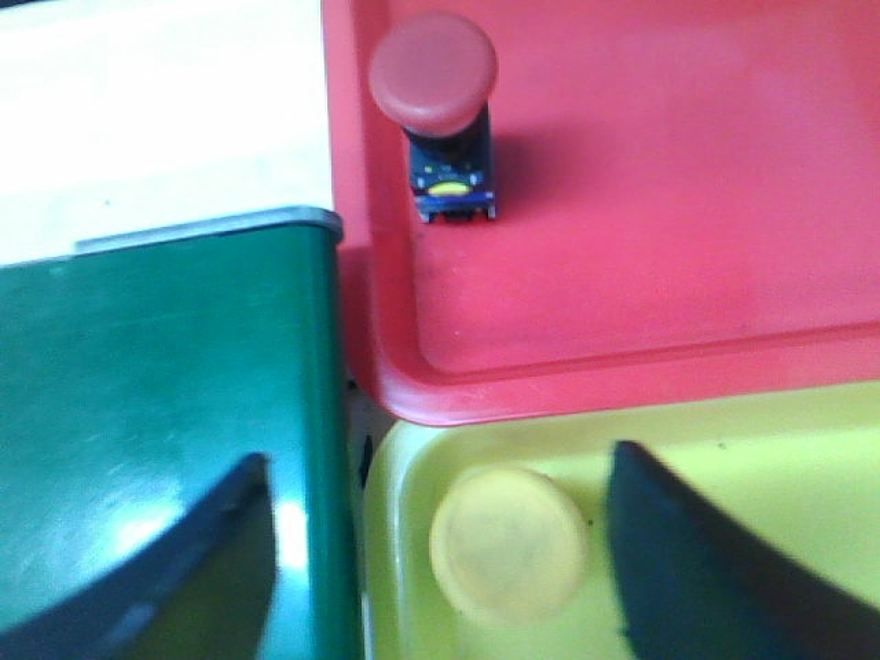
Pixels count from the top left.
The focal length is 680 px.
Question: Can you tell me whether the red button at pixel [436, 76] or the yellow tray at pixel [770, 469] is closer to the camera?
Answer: The red button.

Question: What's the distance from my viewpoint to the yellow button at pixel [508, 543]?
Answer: 16.4 centimetres.

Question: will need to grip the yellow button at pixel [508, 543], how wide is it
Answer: 3.8 centimetres.

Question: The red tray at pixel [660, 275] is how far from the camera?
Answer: 25.6 centimetres.

